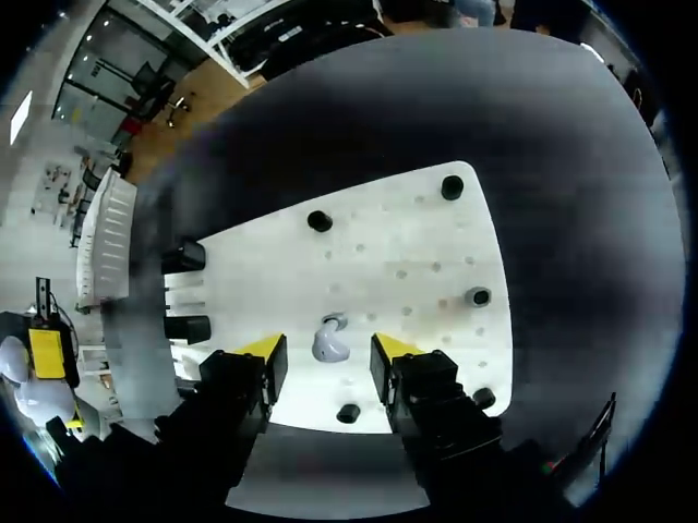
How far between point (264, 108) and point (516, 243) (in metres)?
0.250

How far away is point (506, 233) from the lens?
0.109 meters

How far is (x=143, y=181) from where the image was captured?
0.304 m

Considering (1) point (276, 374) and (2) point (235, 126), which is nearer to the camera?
(1) point (276, 374)

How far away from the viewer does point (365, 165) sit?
148mm

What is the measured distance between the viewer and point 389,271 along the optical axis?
0.126 metres

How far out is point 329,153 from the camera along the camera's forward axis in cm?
15.9

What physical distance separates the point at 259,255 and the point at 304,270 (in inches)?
1.55

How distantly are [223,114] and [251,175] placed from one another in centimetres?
13.6

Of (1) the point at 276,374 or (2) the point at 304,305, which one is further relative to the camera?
(2) the point at 304,305

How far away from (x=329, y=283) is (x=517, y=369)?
13.2 centimetres

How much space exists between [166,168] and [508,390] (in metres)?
0.456

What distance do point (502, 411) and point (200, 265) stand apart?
245mm

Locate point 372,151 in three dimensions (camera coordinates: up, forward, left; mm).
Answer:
(70, 147, -25)

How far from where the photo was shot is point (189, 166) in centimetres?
23.4

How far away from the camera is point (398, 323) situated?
4.74 inches

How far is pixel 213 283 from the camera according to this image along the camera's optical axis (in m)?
0.174

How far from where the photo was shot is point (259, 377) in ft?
0.235

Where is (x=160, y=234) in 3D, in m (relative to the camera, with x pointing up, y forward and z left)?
(0.025, 0.237, 0.228)

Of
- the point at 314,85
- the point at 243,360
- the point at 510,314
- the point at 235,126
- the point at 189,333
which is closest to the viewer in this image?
the point at 243,360

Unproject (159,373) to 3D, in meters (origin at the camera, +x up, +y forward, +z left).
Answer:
(-0.161, 0.212, 0.238)

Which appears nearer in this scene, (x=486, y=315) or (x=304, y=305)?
(x=486, y=315)

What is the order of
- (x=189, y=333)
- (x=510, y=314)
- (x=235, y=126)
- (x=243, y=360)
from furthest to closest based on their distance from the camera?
1. (x=235, y=126)
2. (x=189, y=333)
3. (x=510, y=314)
4. (x=243, y=360)
